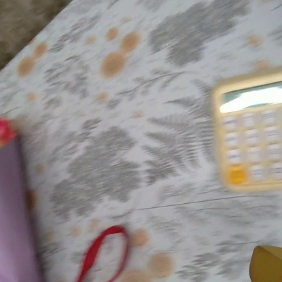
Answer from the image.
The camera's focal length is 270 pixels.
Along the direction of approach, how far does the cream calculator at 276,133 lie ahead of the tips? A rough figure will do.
~18 cm.
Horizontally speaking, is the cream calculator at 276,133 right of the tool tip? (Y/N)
Y.
